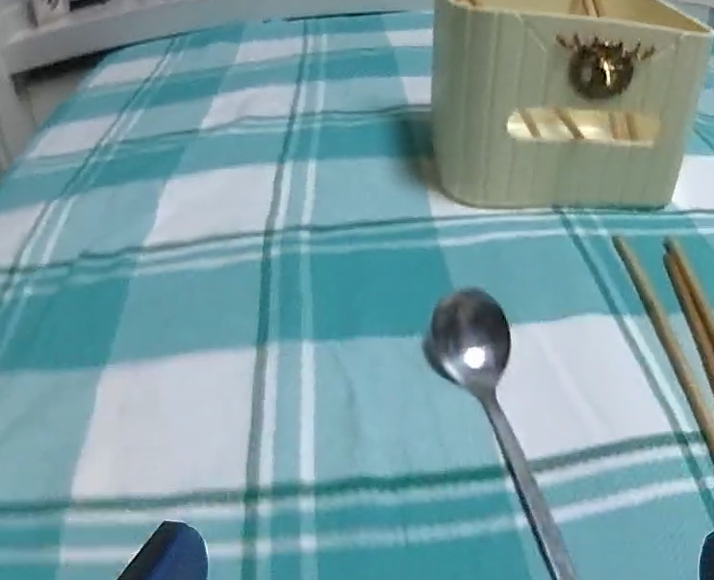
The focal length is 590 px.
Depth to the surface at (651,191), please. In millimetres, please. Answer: 344
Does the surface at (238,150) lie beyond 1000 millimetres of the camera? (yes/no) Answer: no
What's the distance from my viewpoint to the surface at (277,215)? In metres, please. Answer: 0.358
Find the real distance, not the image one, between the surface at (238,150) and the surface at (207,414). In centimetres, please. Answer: 24.8
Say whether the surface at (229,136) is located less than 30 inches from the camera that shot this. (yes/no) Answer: yes
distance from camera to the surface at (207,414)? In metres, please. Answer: 0.244
